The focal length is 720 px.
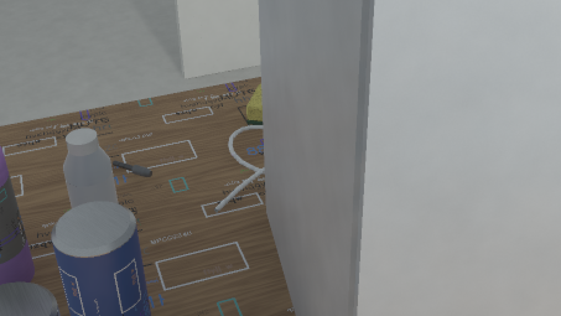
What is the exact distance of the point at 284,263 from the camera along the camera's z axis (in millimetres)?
678

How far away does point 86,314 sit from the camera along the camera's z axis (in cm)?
57.5

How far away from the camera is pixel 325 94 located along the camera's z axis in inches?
16.39

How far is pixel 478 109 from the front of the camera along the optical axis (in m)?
0.357

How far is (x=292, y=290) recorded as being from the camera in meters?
0.644

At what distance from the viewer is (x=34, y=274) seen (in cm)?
69.2

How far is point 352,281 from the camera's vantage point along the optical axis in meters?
0.417
